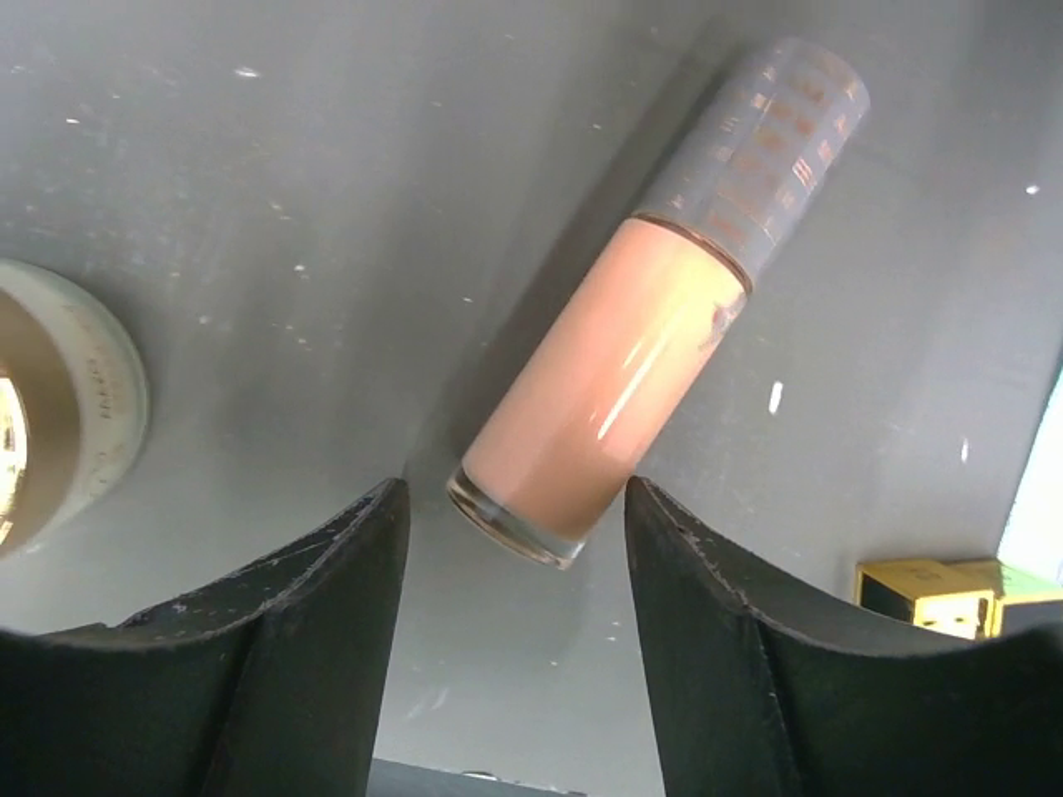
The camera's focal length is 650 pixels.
Question: If the peach-beige tube near [552, 457] had been mistakenly moved to exactly where the round compact near [72, 372] is, which way would it need to go back in the image, right or left?
Answer: right

Question: In the camera's image, would moving the round compact near [72, 372] straight to the left head it toward the peach-beige tube near [552, 457]?
Answer: no

